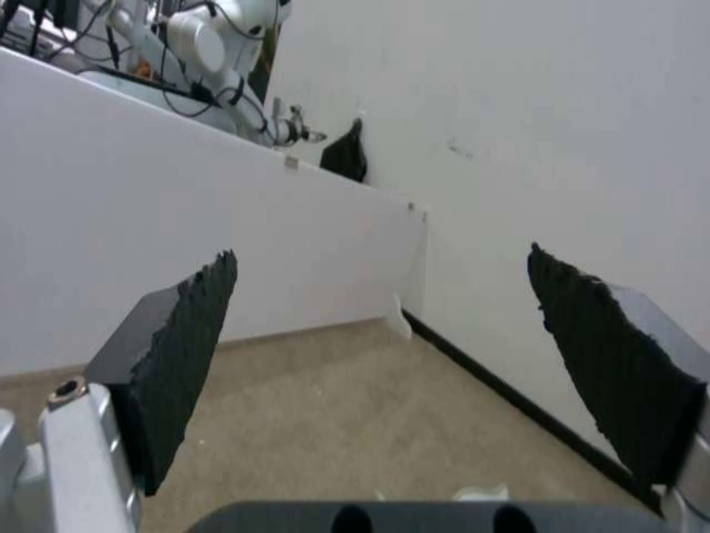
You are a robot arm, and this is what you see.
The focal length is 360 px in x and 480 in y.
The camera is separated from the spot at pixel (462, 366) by 1.53 meters.
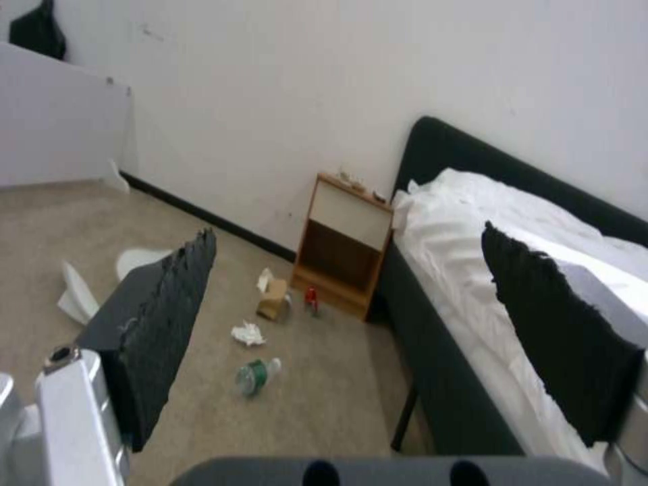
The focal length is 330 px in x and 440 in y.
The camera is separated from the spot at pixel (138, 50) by 1.78 meters.
